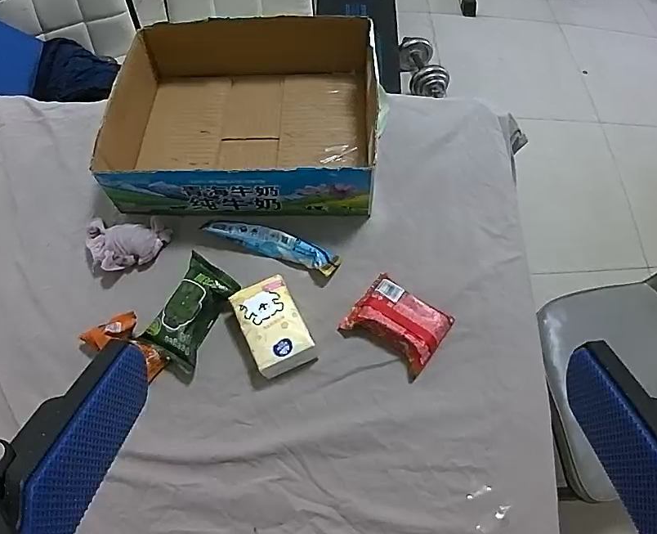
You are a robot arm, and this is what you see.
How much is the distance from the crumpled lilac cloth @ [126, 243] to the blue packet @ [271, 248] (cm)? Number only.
17
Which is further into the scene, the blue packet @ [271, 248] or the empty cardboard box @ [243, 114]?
empty cardboard box
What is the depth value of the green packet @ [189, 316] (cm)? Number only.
52
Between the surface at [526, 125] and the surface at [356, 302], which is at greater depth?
surface at [526, 125]
